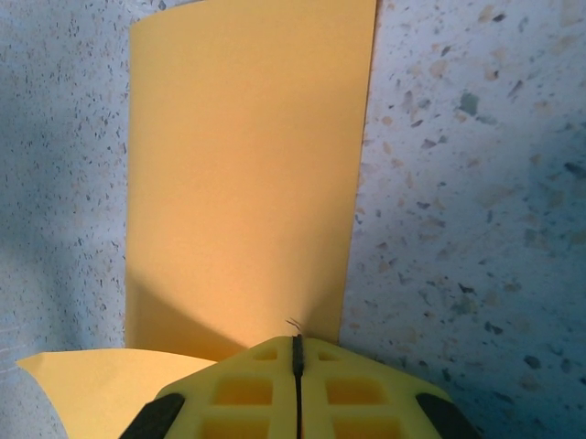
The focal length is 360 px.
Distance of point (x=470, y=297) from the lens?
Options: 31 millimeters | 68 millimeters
68 millimeters
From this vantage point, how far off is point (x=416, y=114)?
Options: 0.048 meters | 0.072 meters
0.072 meters
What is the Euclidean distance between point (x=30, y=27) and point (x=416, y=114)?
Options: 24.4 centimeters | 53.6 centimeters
24.4 centimeters
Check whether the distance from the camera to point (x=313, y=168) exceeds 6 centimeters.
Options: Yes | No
Yes
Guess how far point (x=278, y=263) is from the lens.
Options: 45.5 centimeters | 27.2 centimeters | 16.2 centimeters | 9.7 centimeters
9.7 centimeters
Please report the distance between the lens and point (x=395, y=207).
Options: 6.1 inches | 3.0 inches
3.0 inches
